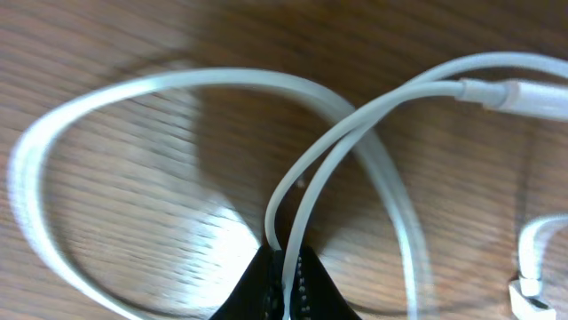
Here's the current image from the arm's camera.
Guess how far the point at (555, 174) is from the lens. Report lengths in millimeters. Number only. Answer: 80
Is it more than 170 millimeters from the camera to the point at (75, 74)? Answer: no
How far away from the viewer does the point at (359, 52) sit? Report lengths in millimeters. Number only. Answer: 66
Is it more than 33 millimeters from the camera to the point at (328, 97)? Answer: yes
